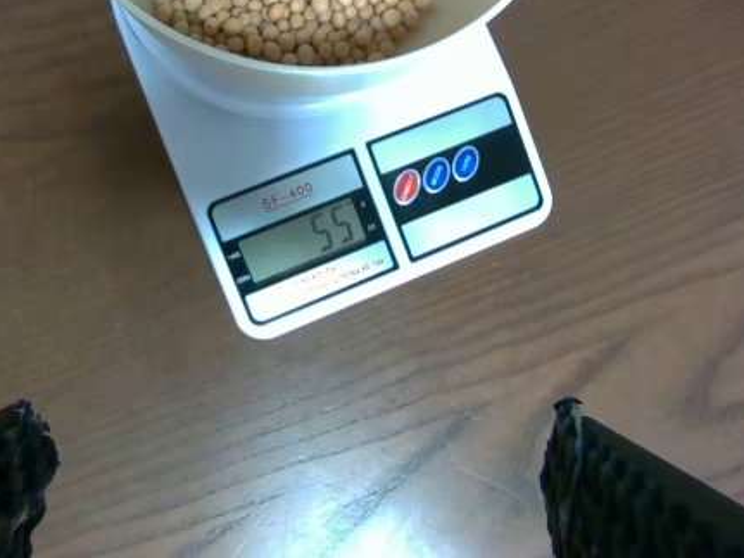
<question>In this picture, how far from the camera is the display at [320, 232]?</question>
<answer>The camera is separated from the display at [320, 232] by 24.3 cm.</answer>
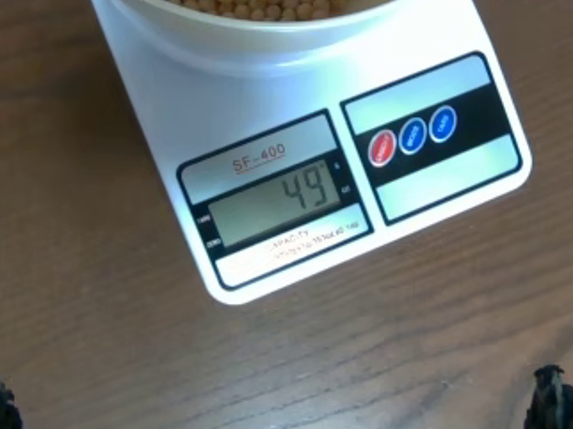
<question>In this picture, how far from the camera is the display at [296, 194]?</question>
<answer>The camera is separated from the display at [296, 194] by 24.4 cm.</answer>
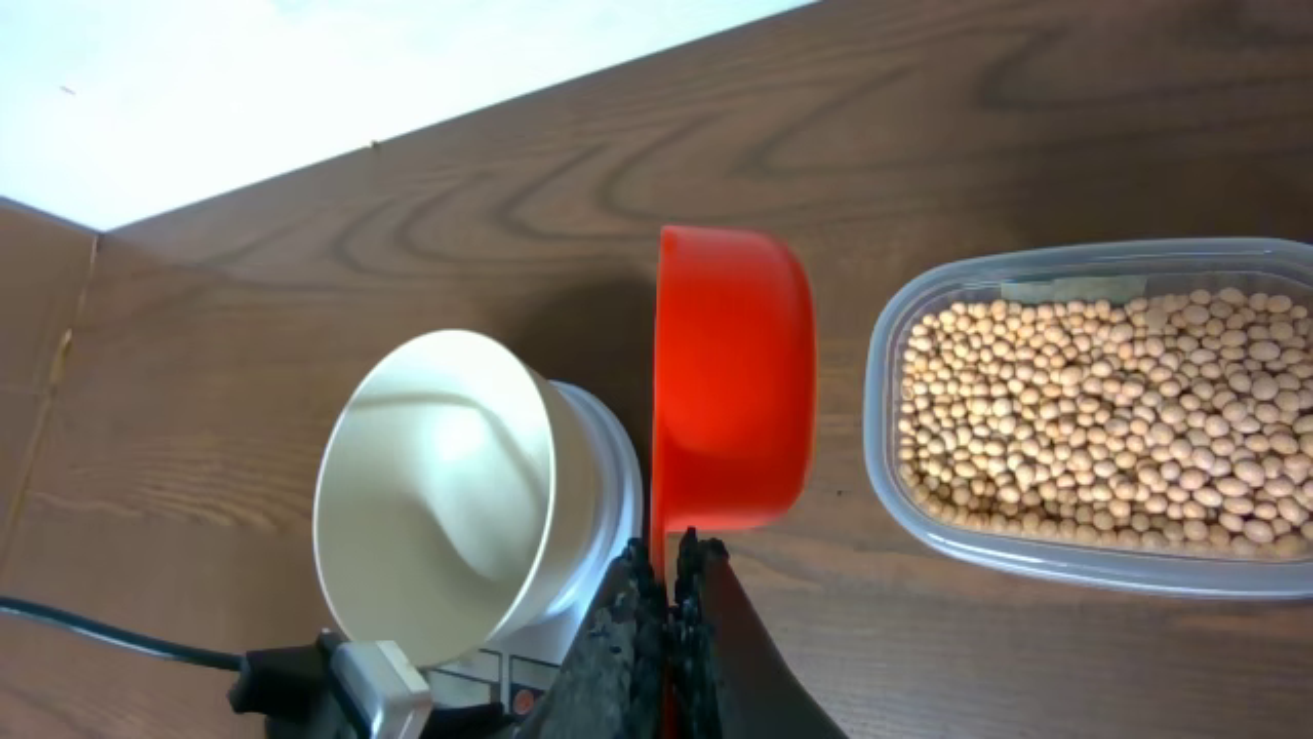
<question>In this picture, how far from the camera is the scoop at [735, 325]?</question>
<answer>The camera is separated from the scoop at [735, 325] by 9.9 cm.</answer>
